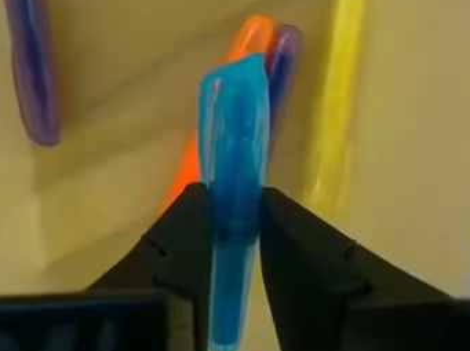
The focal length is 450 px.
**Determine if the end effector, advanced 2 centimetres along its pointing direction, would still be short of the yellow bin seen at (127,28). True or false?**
True.

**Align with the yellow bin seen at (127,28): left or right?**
Left.

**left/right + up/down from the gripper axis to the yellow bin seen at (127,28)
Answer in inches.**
Left by 1.3 inches, up by 1.4 inches.

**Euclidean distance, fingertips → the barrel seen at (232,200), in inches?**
0.5 inches.

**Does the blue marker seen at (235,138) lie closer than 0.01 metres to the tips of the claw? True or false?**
False.

